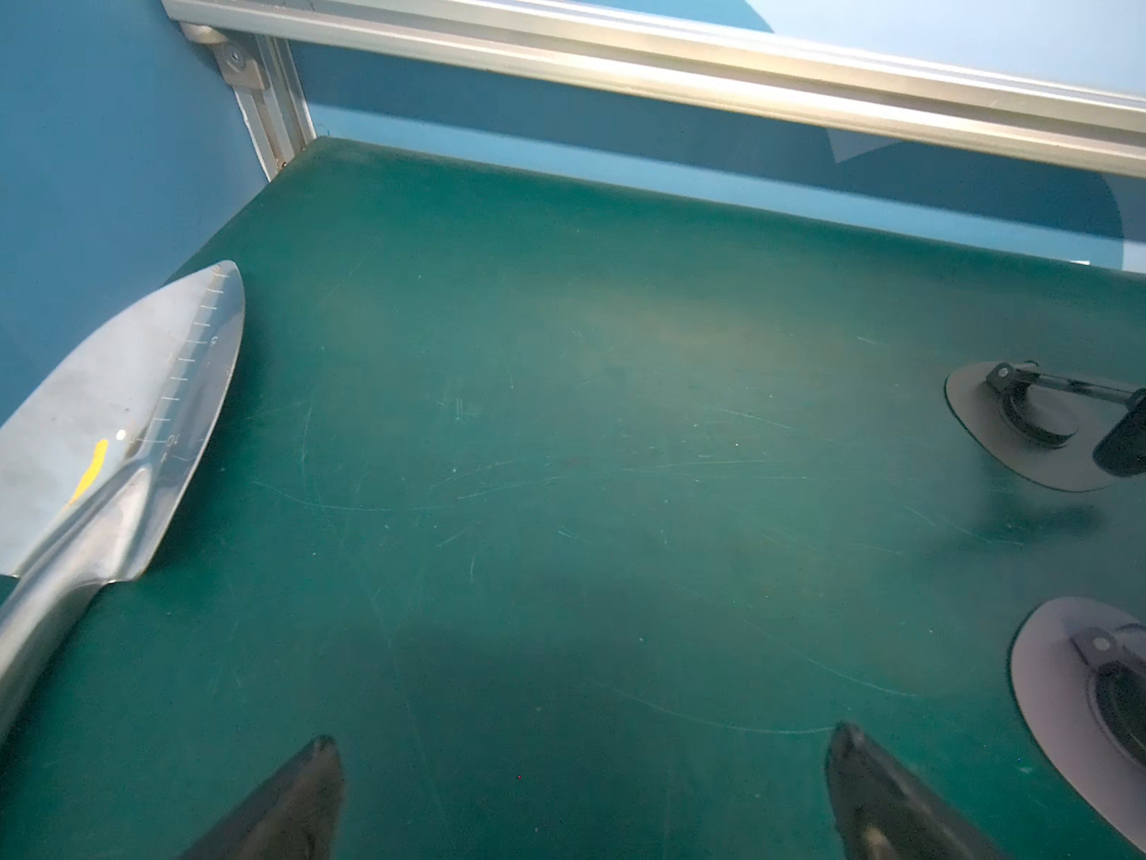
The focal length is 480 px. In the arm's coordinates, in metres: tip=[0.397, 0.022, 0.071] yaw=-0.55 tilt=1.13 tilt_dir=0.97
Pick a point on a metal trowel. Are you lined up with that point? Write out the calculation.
Metal trowel: at (89, 416)
Where the gripper would land if it went straight down: (557, 800)
Offset right in the image ≈ -0.172 m
Offset up in the image ≈ 0.109 m
Image right, in the arm's axes = (cos(yaw), sin(yaw)) = (cos(-0.55), sin(-0.55)) = (0.853, -0.523)
Image up, in the arm's axes = (-sin(yaw), cos(yaw)) = (0.523, 0.853)
Move = offset right · image right + offset up · image up = -0.172 · (0.853, -0.523) + 0.109 · (0.523, 0.853) = (-0.090, 0.183) m
Target = tip + move = (0.397, 0.022) + (-0.090, 0.183) = (0.307, 0.205) m
Distance to move = √((-0.090)² + 0.183²) = 0.204 m
Lined up (within 0.02 m)? 0.204 ≥ 0.02, so no
